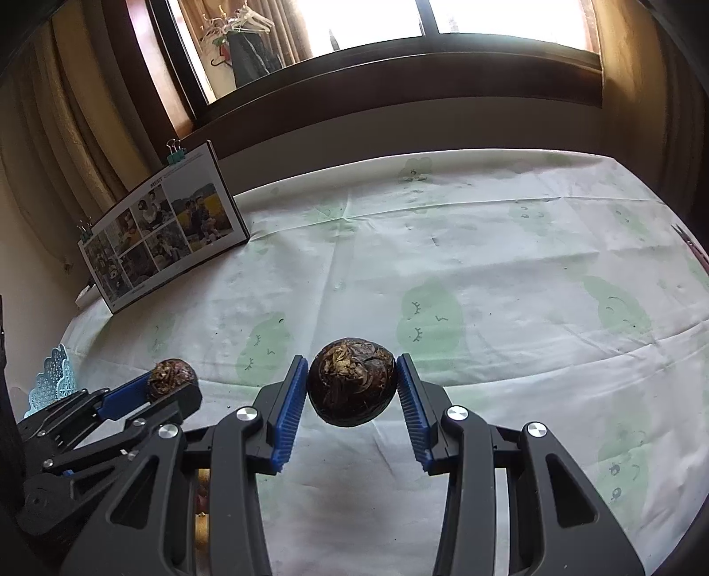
Depth reading at the surface at [344, 223], in centimeters? -> 27.9 centimeters
Depth reading at the surface at [488, 426], in centimeters? -> 6.7 centimeters
Depth reading at the surface at [415, 140], in centimeters? -> 53.5 centimeters
Depth reading at the surface at [476, 293], in centimeters? -> 17.6 centimeters
Depth reading at the surface at [323, 457], in centimeters? -> 12.8 centimeters
Depth reading at the surface at [161, 227], in centimeters? -> 29.2 centimeters
